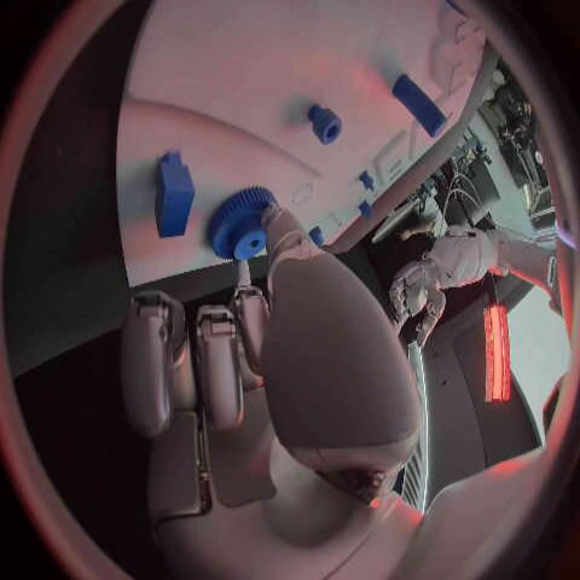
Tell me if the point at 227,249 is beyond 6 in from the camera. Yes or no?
no

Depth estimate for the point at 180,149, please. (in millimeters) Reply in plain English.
Along the camera's viewing axis, the point at 180,149 is 55 mm out.

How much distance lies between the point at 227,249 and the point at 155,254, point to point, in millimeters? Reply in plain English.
The distance of the point at 227,249 from the point at 155,254 is about 55 mm.

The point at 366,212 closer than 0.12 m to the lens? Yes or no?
no

